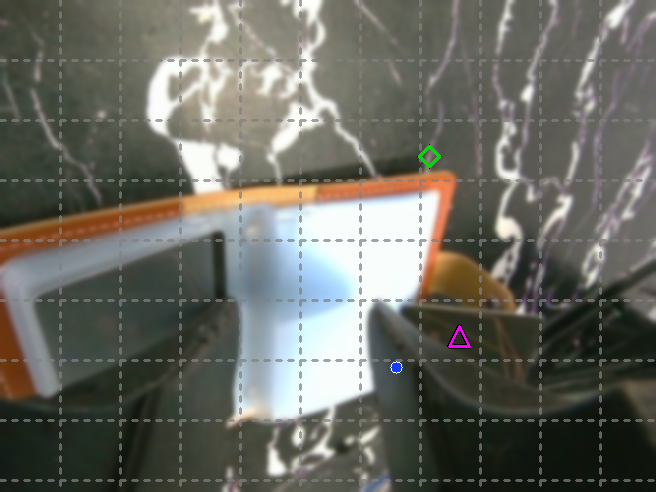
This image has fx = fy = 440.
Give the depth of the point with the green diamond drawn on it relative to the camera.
Roughly 17.7 cm.
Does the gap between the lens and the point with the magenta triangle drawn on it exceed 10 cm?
Yes.
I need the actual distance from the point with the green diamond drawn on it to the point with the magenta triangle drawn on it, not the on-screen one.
About 7.3 cm.
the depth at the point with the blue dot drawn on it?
9.5 cm or so.
